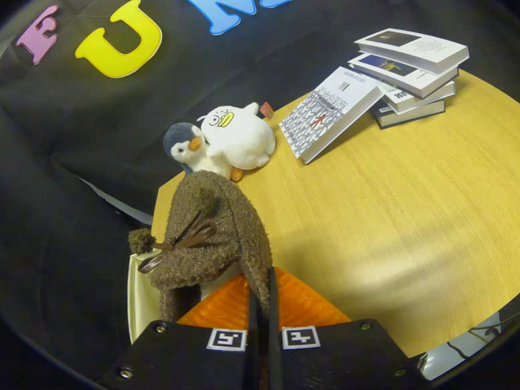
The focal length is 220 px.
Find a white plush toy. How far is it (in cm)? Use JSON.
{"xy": [237, 133], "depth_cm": 48.1}
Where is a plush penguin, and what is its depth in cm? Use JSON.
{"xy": [186, 148], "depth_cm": 45.9}
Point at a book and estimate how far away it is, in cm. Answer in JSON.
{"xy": [348, 93], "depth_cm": 40.3}
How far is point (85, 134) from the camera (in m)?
0.630
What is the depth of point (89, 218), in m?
0.697
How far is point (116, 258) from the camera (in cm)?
73.3
